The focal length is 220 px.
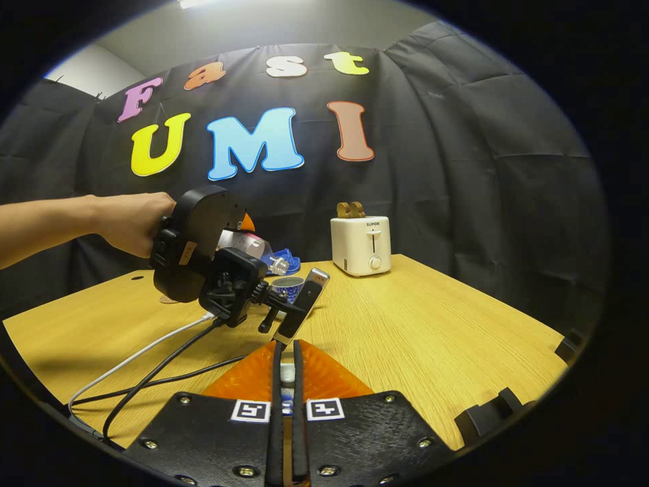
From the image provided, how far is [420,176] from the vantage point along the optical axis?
0.74 metres

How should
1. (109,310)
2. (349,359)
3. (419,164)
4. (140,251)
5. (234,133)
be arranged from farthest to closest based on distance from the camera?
(419,164)
(234,133)
(109,310)
(349,359)
(140,251)

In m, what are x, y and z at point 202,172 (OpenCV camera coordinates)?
(-0.427, -0.301, 0.649)

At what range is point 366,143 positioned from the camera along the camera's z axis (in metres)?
0.74

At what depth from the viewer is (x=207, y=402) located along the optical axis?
0.173 ft

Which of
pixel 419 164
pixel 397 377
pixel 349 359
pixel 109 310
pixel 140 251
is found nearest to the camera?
pixel 140 251

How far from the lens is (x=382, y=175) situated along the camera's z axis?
30.16 inches

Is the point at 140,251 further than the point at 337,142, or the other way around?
the point at 337,142

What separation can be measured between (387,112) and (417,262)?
69.7 centimetres

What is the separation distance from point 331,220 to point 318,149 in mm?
304

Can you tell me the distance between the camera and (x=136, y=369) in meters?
0.14

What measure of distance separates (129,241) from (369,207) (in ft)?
2.40

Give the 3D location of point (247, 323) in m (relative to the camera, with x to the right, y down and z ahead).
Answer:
(-0.121, 0.149, 0.313)

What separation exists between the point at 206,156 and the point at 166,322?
0.66 meters

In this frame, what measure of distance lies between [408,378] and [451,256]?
666mm

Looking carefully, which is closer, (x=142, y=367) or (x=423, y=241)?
(x=142, y=367)

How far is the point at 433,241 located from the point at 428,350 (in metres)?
0.62

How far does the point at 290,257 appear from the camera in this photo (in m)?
0.70

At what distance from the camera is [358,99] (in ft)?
2.34

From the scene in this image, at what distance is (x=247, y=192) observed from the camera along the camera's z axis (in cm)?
68.9

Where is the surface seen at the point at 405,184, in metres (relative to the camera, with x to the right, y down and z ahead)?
(0.318, -0.254, 0.764)

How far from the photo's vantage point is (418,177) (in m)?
0.74

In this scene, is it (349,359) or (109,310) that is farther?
(109,310)
